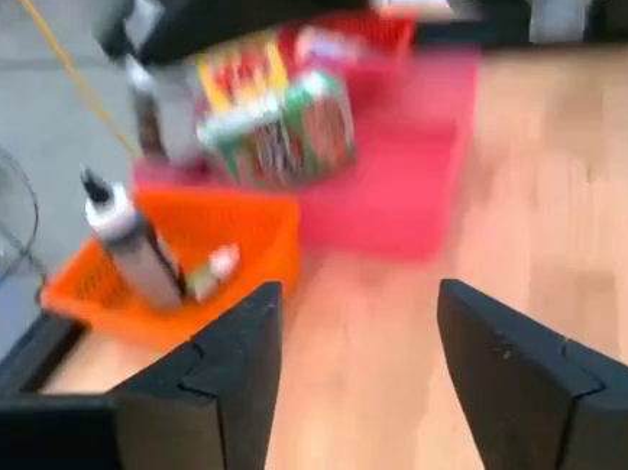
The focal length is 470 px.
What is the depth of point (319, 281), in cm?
33.9
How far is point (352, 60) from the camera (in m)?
0.46
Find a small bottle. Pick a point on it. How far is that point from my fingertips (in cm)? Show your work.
Where the fingertips would meet: at (358, 296), depth ≈ 11.0 cm
Small bottle: at (126, 233), depth ≈ 29.8 cm
Ahead = object depth - fingertip depth = 29.8 - 11.0 = 18.8 cm
Right of the fingertips ≈ -13.0 cm
Down from the fingertips ≈ -0.7 cm
Distance = sqrt(ahead^2 + right^2 + down^2) = sqrt(18.8^2 + (-13.0)^2 + (-0.7)^2) = 22.9 cm
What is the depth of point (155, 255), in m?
0.32
